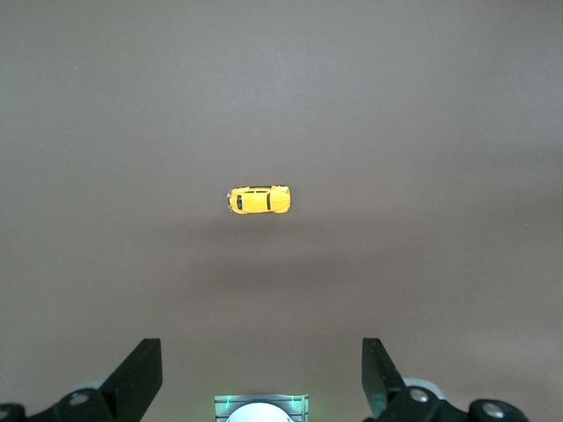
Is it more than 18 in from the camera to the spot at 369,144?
Yes
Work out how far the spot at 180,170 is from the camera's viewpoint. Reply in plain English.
The depth at the spot at 180,170 is 23.5 in.
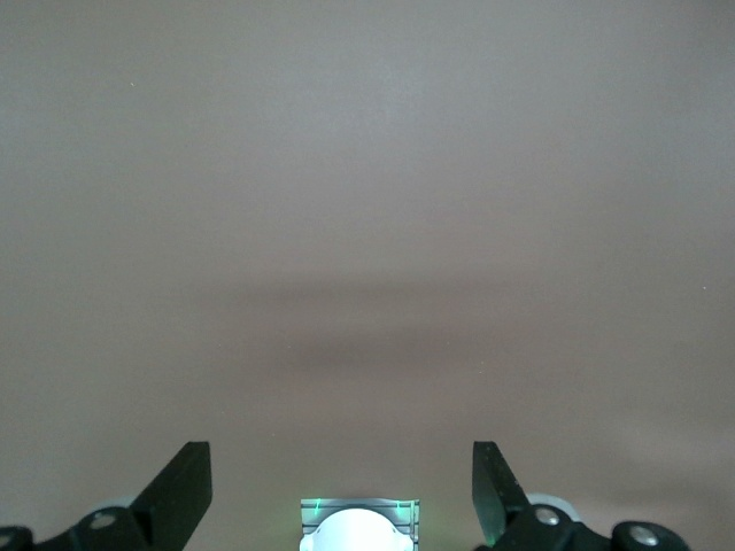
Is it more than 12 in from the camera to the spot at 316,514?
Yes
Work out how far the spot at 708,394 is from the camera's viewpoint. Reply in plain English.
The depth at the spot at 708,394 is 26.9 in.
